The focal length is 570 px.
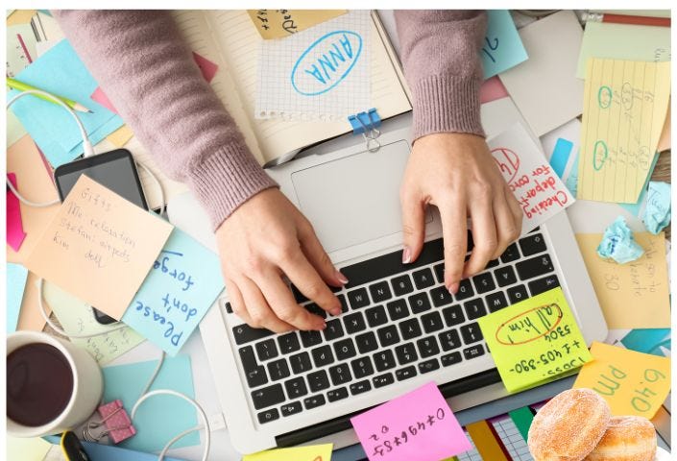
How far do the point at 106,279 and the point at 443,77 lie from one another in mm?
438

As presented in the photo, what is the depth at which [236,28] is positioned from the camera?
0.68m

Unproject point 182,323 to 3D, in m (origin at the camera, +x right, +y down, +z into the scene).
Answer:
(-0.17, 0.10, 0.64)

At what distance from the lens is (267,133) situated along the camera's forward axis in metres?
0.66

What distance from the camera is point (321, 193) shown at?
64 cm

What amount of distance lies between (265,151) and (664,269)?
0.47m

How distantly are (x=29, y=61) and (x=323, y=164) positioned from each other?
383 mm

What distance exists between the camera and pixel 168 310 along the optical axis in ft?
2.11

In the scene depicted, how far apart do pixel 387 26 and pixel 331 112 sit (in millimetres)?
135

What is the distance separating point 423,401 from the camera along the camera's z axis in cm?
60

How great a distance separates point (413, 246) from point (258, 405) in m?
0.24

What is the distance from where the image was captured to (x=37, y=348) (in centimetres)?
60

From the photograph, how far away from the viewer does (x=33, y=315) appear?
67 centimetres

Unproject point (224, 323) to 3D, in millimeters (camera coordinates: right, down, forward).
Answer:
(-124, 101, 621)

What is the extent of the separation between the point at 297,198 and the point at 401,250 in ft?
0.43

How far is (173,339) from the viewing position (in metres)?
0.64

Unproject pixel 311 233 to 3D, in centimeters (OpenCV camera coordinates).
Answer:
(-3, 0, 60)

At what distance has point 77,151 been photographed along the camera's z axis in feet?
2.23
